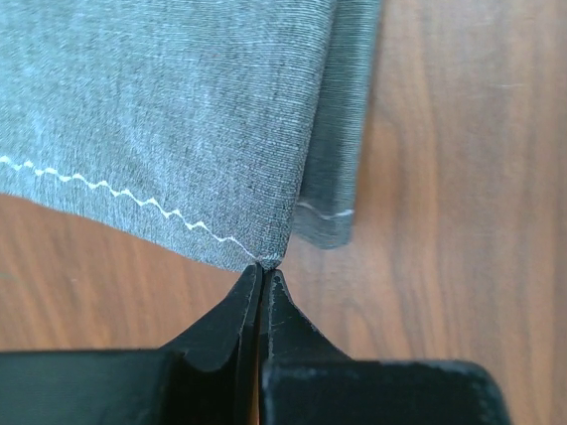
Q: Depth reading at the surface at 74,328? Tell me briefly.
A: About 27.9 centimetres.
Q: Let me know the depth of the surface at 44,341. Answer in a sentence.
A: The camera is 29.2 centimetres from the surface at 44,341.
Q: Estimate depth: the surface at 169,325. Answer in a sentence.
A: The surface at 169,325 sits about 25.6 centimetres away.
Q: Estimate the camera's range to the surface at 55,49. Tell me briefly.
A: Depth: 19.3 centimetres.
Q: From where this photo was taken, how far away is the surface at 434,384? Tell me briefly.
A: About 3.1 centimetres.
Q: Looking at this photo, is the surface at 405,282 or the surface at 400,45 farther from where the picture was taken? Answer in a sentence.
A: The surface at 405,282 is farther.
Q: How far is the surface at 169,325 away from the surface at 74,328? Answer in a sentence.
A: They're about 8.0 centimetres apart.
